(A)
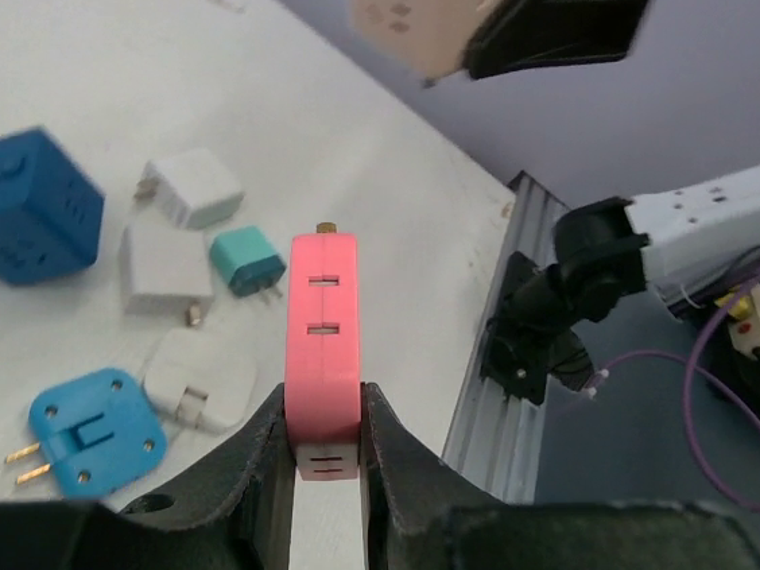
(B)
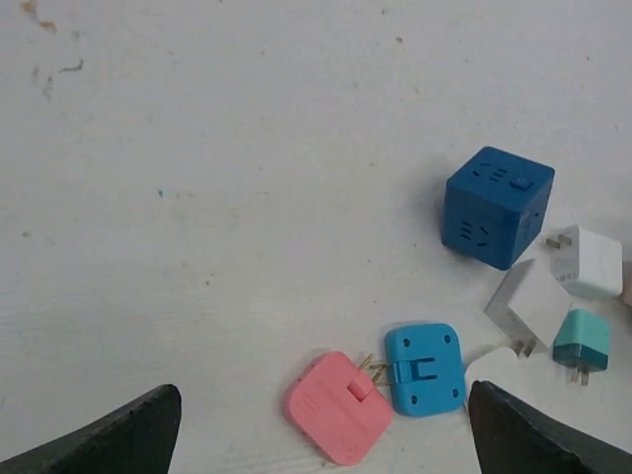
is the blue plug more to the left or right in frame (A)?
Left
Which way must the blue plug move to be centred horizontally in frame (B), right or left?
Left
